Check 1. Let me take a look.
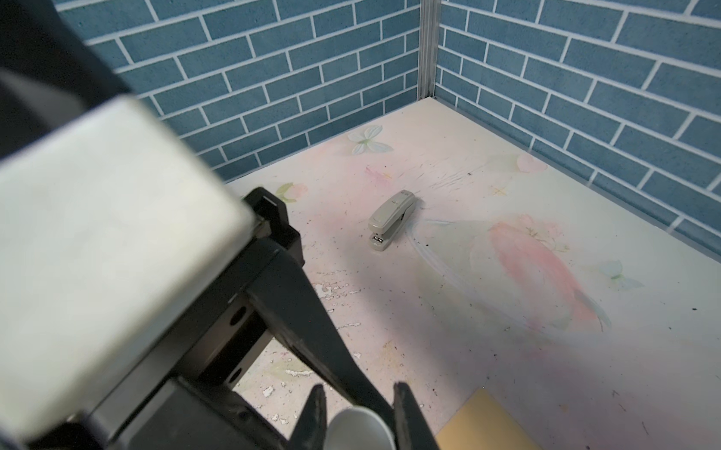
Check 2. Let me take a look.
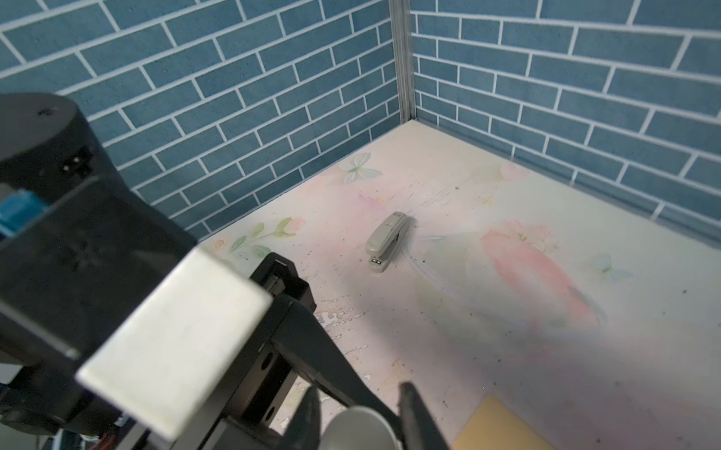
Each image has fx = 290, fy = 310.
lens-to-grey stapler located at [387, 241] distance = 46.1 cm
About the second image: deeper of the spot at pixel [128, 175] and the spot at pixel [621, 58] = the spot at pixel [128, 175]
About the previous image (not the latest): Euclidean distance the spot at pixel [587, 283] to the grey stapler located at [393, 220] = 26.3 cm
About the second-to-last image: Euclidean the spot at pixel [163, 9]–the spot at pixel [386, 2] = 41.6 cm
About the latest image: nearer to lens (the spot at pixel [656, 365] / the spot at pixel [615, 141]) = the spot at pixel [656, 365]
